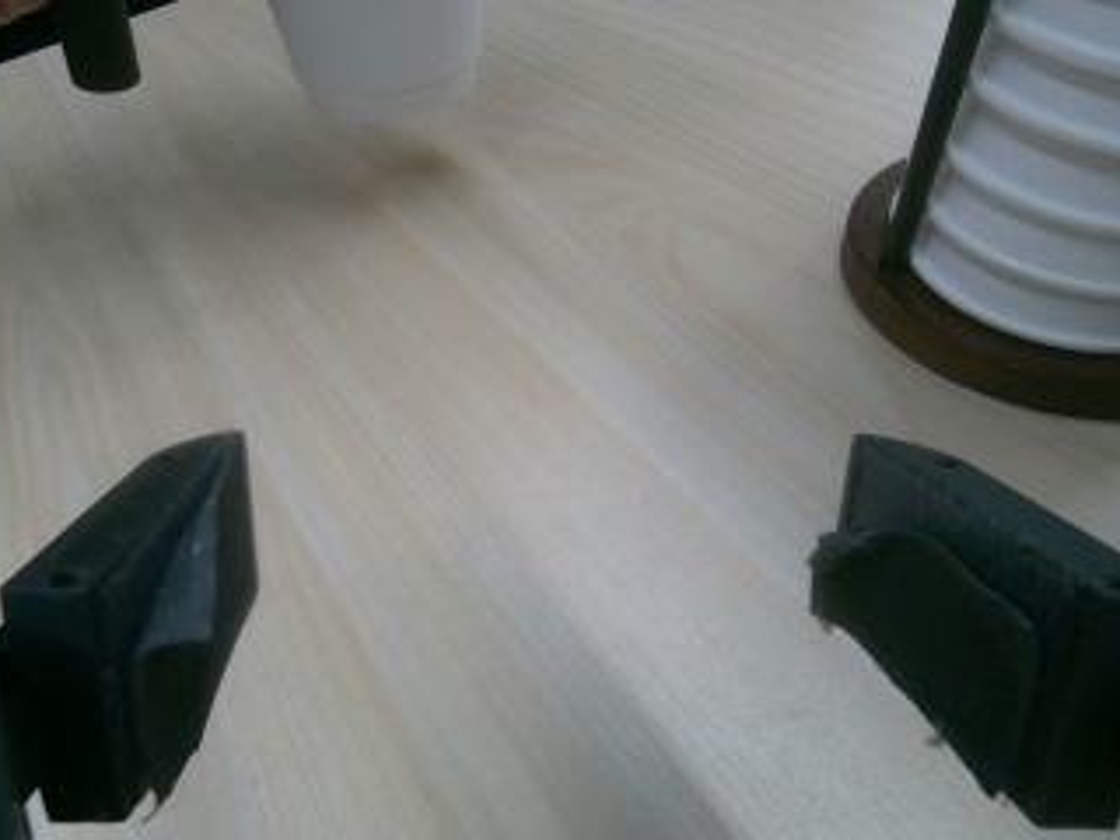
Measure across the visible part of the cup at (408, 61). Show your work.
True size: about 6.0 cm
Endpoints: (292, 61), (477, 61)
Size in pixels = 477 - 292 = 185 px
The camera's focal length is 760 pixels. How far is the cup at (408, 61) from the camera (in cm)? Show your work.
Distance from the camera = focal length * true size / size in pixels = 760 * 6.0 / 185 = 24.6 cm
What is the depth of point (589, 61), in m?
0.332
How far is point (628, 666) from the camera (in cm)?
15.6
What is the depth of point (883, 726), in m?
0.141
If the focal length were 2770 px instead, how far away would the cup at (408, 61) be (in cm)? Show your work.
Distance from the camera = focal length * true size / size in pixels = 2770 * 6.0 / 185 = 89.8 cm
